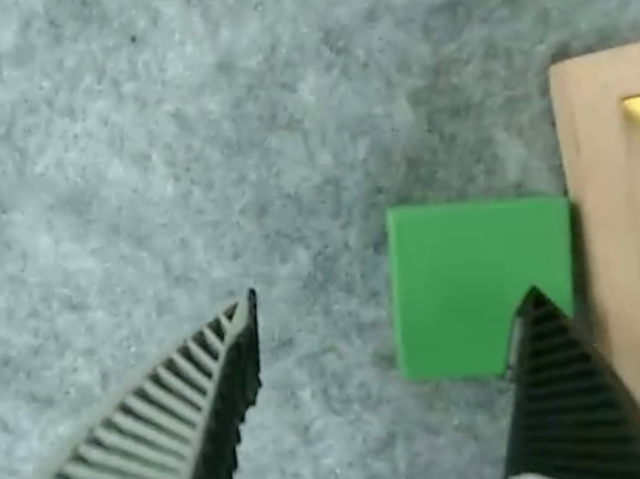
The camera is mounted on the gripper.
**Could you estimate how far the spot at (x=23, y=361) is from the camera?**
~138 mm.

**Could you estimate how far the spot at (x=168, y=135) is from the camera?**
~129 mm.

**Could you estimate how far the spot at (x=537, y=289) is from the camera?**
~118 mm.

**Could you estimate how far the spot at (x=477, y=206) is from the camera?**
~120 mm.

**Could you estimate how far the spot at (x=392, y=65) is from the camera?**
~123 mm.

